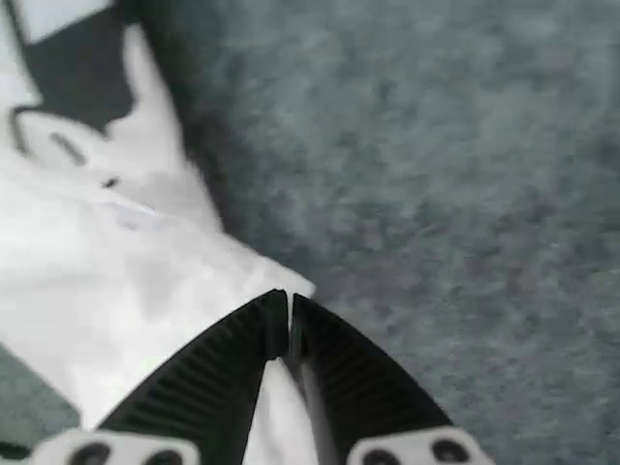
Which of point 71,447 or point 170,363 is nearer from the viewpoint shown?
point 71,447

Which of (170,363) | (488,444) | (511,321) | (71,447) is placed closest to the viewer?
(71,447)

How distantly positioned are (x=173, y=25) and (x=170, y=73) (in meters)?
0.012

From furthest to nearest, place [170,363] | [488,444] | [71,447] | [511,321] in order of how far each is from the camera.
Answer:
[488,444] → [511,321] → [170,363] → [71,447]

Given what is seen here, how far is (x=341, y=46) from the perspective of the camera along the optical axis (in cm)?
10.6

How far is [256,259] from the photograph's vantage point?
142 mm

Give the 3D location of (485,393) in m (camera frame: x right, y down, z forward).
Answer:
(0.062, 0.060, 0.164)

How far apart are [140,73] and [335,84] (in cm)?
5.0

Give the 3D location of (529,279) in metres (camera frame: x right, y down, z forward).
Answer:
(0.065, 0.014, 0.136)

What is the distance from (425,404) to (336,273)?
62 mm

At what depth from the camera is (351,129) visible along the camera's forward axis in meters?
0.116

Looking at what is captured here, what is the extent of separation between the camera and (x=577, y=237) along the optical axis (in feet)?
0.415

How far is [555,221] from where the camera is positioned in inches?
4.90

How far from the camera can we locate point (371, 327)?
0.154m

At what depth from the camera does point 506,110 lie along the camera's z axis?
0.110 m

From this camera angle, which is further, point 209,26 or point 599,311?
point 599,311

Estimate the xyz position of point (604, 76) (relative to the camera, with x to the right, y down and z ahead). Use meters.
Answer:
(0.067, -0.037, 0.103)

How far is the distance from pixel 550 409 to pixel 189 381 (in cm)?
14.0

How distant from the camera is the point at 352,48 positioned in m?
0.106

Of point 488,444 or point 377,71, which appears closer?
point 377,71

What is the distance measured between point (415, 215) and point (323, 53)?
5.2cm

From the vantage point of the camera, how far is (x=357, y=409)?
8.7 centimetres

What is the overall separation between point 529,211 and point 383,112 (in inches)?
2.00
